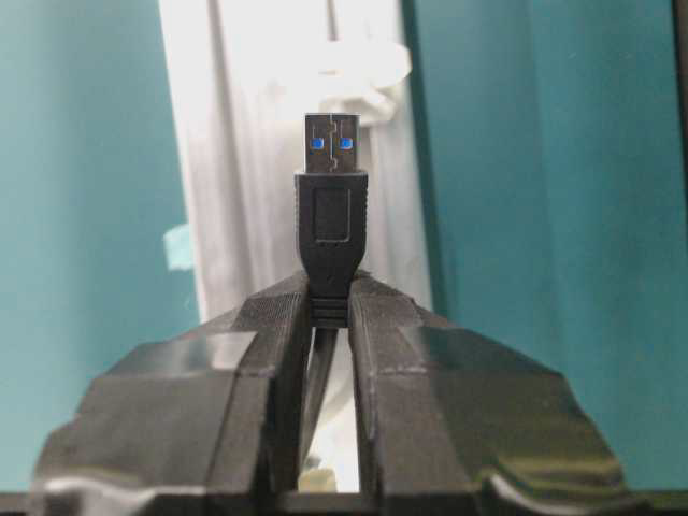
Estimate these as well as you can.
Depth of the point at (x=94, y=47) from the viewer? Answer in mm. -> 198mm
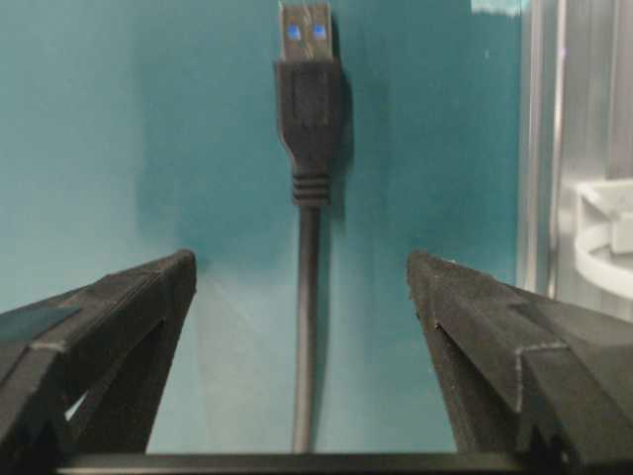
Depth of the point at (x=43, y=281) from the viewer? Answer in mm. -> 177mm
